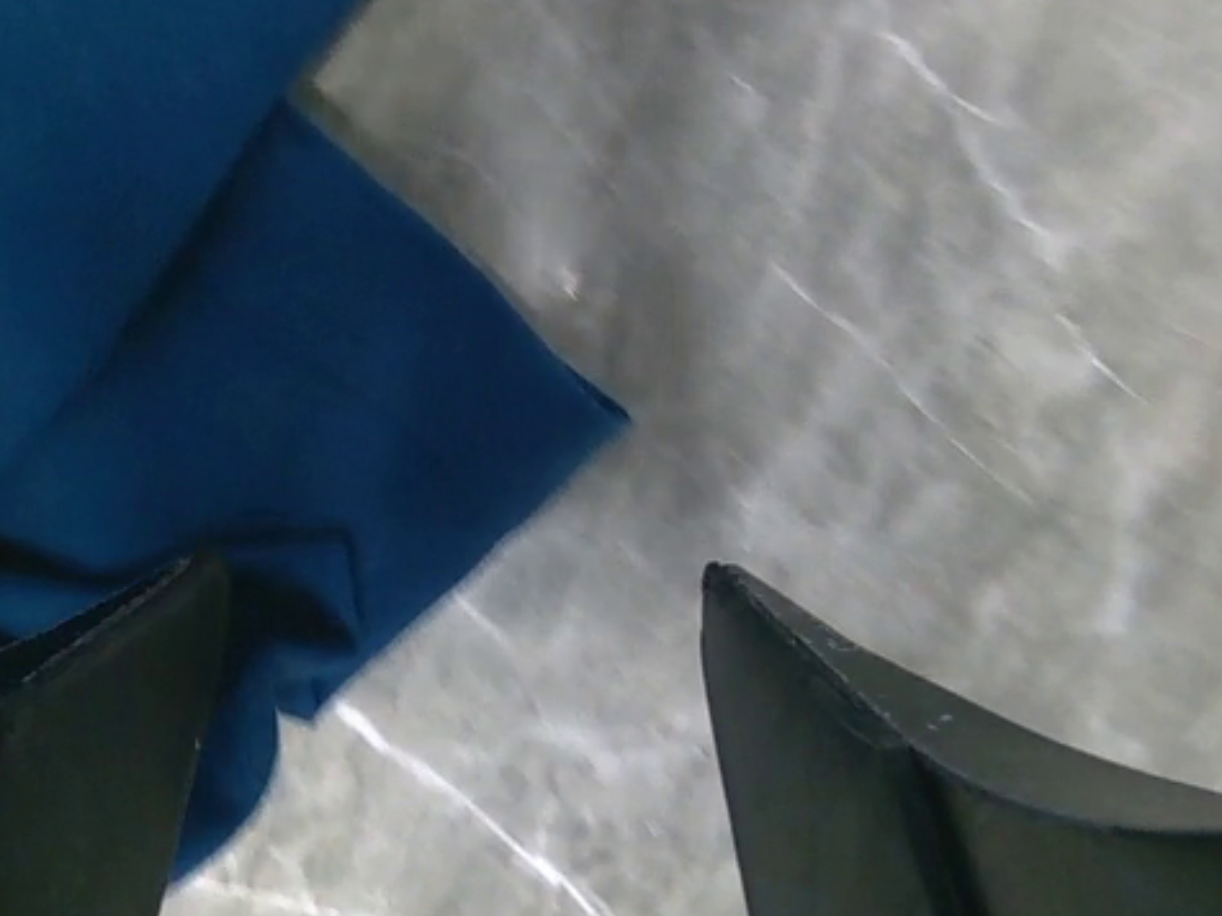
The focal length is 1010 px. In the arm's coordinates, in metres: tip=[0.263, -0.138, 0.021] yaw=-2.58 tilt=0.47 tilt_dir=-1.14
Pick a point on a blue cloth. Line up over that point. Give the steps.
Blue cloth: pixel (70, 279)
Where the gripper would land: (459, 546)
Gap right in the picture ≈ -0.050 m
Gap up in the picture ≈ 0.046 m
Picture right, in the arm's axes = (cos(yaw), sin(yaw)) = (cos(-2.58), sin(-2.58)) = (-0.846, -0.533)
Picture up, in the arm's axes = (-sin(yaw), cos(yaw)) = (0.533, -0.846)
Move = gap right × picture right + gap up × picture up = -0.050 × (-0.846, -0.533) + 0.046 × (0.533, -0.846) = (0.067, -0.012) m
Target = tip + move = (0.263, -0.138) + (0.067, -0.012) = (0.330, -0.150) m
Distance to move = √(0.067² + (-0.012)²) = 0.068 m
Lined up before the move (within 0.02 m)? 0.068 ≥ 0.02, so no
